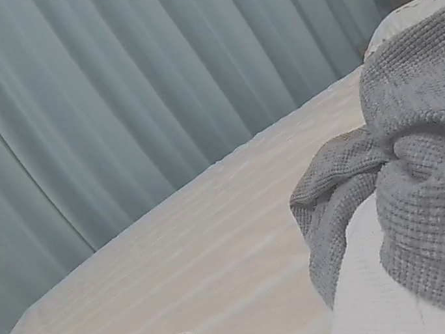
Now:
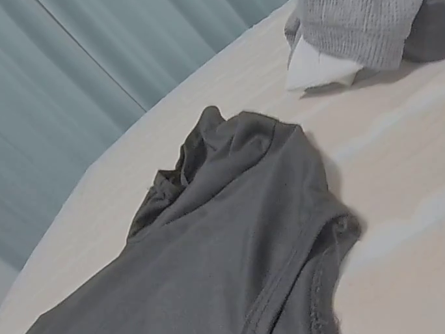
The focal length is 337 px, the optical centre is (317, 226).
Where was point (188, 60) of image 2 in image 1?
[145, 196]
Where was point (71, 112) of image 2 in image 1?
[13, 242]
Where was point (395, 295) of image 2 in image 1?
out of view
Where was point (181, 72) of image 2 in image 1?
[138, 208]
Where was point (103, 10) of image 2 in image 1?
[56, 133]
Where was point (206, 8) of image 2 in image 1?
[166, 141]
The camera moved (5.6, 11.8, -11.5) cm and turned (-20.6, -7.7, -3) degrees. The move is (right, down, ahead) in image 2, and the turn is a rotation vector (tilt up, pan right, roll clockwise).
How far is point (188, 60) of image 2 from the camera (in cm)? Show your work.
Match in image 1: (145, 196)
Lens distortion: too large to triangulate
Depth ≈ 129.0 cm
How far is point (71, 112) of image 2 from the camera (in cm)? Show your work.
Match in image 1: (13, 242)
Lens distortion: too large to triangulate
Depth ≈ 136.8 cm
